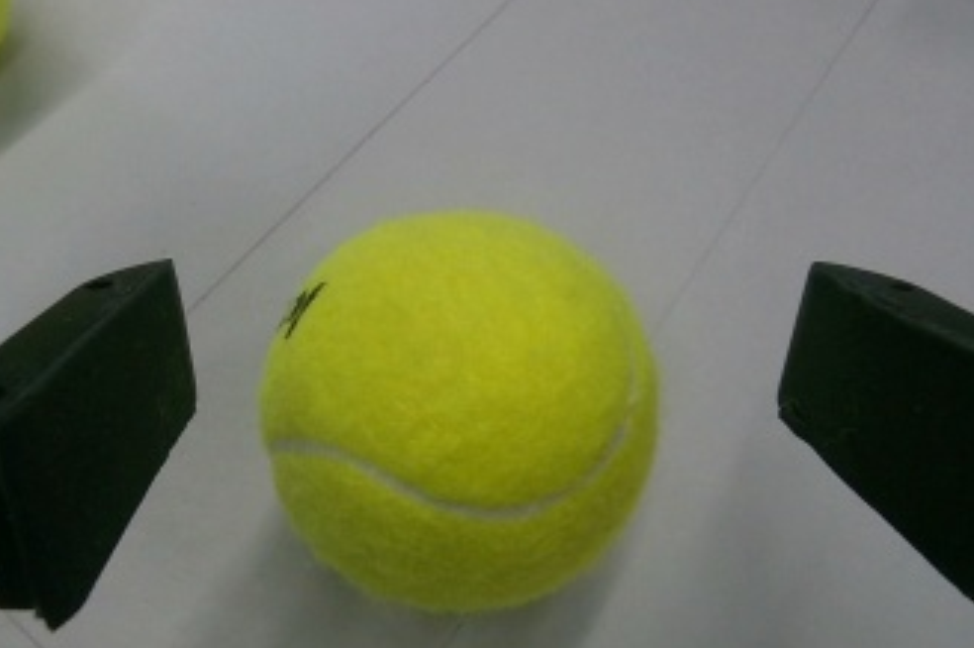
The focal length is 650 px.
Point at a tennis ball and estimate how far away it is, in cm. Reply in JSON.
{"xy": [461, 373], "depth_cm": 8.2}
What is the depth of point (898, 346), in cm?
7.4
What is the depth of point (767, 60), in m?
0.197
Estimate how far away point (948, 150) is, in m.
0.188
